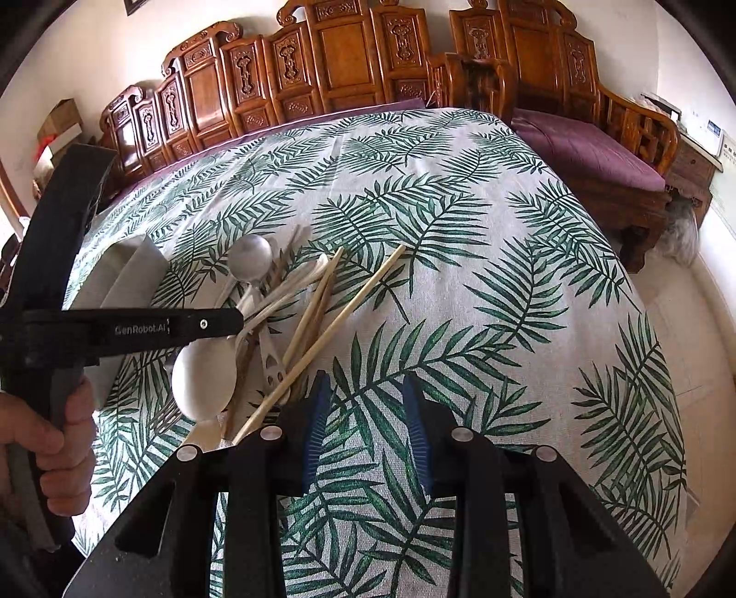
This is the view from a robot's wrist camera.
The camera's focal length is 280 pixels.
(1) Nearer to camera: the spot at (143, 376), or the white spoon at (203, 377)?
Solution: The white spoon at (203, 377)
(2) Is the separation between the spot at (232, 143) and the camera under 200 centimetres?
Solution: Yep
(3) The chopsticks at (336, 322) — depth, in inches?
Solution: 7.6 inches
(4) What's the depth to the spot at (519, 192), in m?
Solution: 0.264 metres
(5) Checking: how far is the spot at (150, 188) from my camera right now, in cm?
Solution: 55.5 centimetres
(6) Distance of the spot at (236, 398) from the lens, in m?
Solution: 0.172 metres
